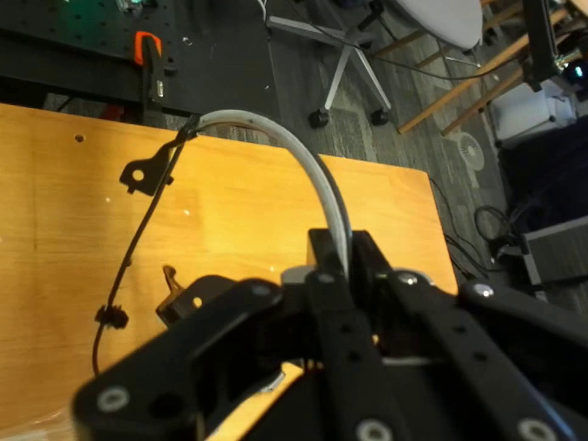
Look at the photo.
Comparing the surface at [234, 186] with the surface at [340, 354], the nearer to the camera is the surface at [340, 354].
Seen from the camera, of the surface at [353, 102] and the surface at [398, 374] the further one is the surface at [353, 102].
Seen from the camera, the surface at [485, 256] lies at a depth of 2150 mm.
In camera coordinates, the surface at [235, 38] has a depth of 613 mm.
Taking depth into account, the surface at [485, 256] and the surface at [235, 38] are 1863 mm apart.
The photo places the surface at [81, 399] at a depth of 79 mm.
